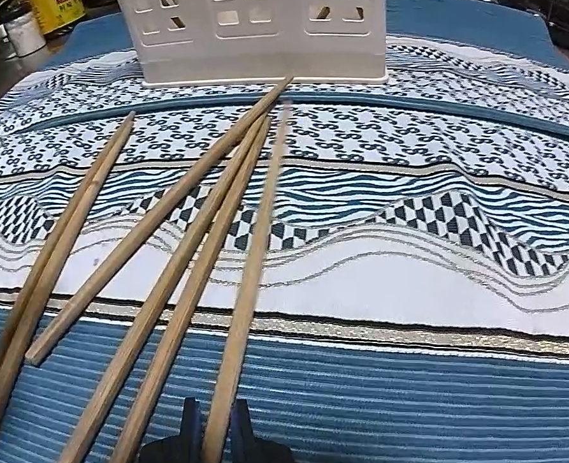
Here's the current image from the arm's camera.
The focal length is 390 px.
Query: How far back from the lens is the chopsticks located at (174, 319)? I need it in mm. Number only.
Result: 142
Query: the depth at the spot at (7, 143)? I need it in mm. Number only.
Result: 264
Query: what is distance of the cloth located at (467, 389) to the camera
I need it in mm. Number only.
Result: 122
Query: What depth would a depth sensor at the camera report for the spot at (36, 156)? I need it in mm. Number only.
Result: 243
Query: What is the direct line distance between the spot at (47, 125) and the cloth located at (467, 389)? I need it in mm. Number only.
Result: 337
